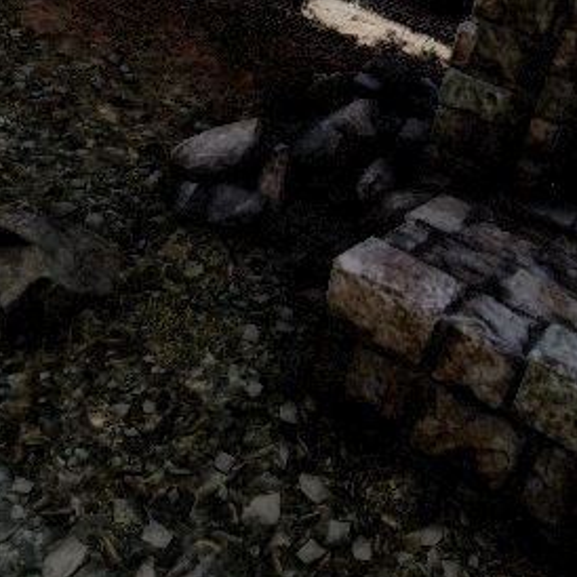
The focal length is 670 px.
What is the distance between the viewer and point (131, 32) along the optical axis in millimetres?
8847

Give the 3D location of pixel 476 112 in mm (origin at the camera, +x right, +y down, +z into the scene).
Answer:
(1765, -1637, 5987)

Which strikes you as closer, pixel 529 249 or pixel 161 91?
pixel 529 249

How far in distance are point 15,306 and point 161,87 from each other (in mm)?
3804

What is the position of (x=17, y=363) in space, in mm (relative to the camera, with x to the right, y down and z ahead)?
(-1904, 529, 5308)

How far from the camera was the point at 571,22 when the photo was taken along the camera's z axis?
5.19 metres

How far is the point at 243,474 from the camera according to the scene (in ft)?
15.8

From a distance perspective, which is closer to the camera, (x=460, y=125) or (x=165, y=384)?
(x=165, y=384)

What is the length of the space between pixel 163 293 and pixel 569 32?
4044 millimetres

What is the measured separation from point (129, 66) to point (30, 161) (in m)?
2.10

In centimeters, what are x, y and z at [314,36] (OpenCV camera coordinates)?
(45, -374, 992)

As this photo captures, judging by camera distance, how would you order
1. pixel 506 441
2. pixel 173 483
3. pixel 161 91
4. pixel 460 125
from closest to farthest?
pixel 506 441 → pixel 173 483 → pixel 460 125 → pixel 161 91

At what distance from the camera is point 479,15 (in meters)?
5.69

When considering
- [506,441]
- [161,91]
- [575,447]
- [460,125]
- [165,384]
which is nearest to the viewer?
[575,447]

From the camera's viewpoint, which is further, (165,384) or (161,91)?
(161,91)

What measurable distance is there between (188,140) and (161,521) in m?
3.99

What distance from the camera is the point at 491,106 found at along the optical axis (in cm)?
589

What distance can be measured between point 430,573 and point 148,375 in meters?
2.49

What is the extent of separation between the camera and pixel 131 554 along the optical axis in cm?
437

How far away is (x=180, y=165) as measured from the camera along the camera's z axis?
7.06 m

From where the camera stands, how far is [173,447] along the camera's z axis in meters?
4.92

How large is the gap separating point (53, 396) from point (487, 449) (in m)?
3.07

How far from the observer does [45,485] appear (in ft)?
15.3
